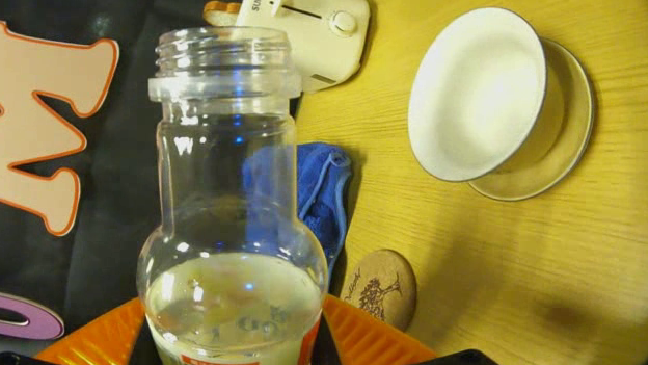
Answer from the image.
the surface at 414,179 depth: 9.7 in.
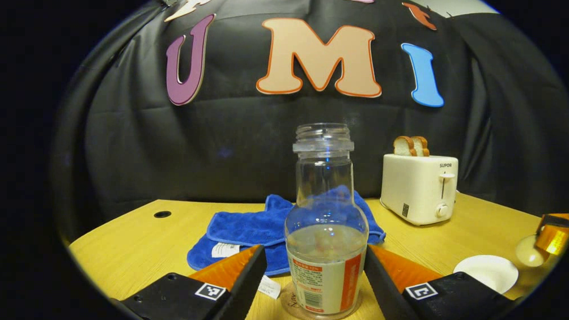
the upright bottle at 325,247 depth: 3.7 in.
